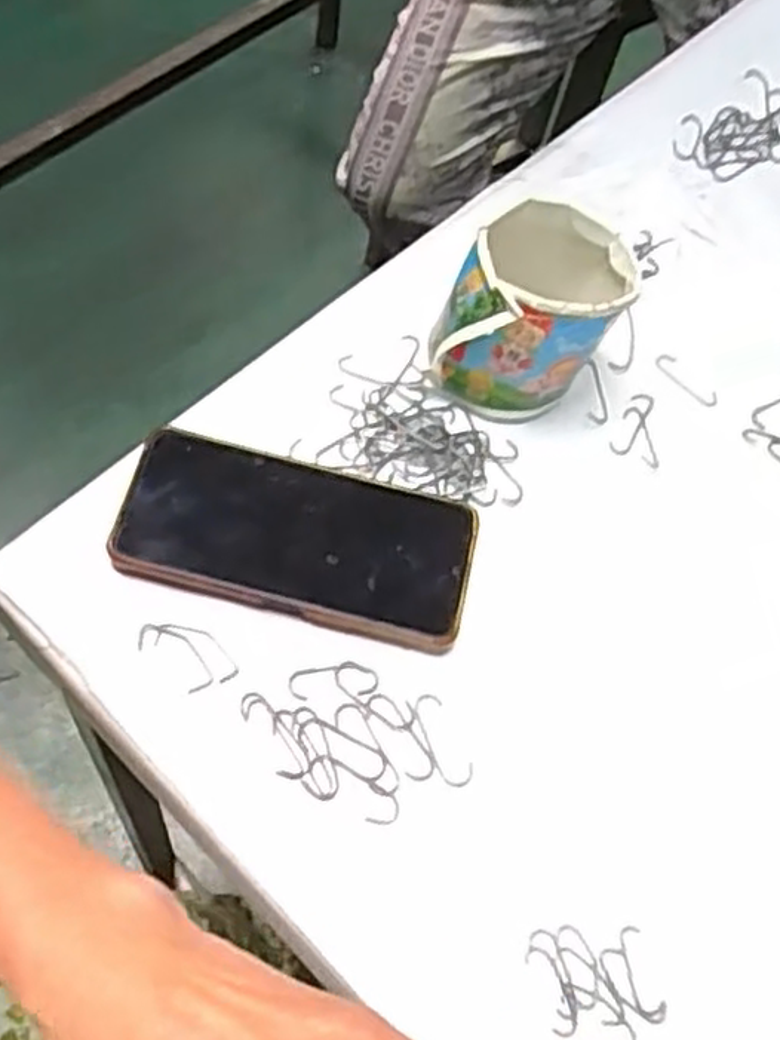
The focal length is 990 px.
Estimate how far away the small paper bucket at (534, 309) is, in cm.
51.4
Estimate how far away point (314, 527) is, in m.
0.473
